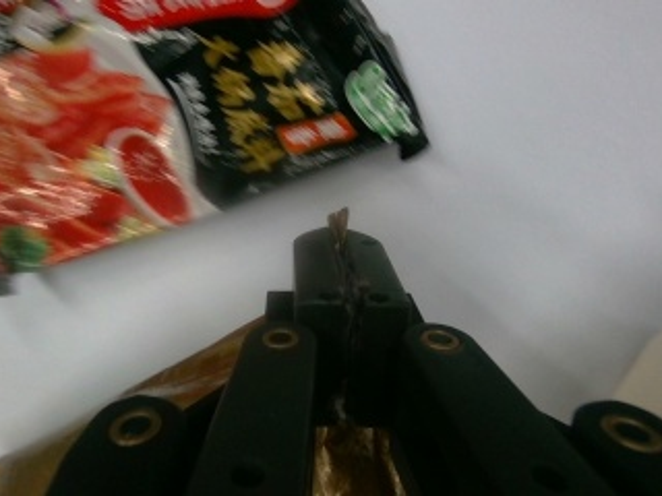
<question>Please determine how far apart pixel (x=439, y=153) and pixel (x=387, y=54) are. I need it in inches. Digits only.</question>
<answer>2.0</answer>
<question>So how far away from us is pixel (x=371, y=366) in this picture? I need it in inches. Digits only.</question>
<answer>3.2</answer>
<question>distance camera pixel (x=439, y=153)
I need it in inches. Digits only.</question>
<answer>8.7</answer>
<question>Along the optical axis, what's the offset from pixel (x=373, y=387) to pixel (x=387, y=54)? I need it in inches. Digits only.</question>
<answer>4.9</answer>
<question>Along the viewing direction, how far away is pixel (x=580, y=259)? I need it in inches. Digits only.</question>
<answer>8.1</answer>
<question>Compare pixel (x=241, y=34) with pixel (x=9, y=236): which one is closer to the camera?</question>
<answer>pixel (x=9, y=236)</answer>
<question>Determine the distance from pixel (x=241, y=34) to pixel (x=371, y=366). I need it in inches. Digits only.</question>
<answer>7.5</answer>
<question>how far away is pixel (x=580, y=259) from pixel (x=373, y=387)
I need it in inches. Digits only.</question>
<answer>6.3</answer>
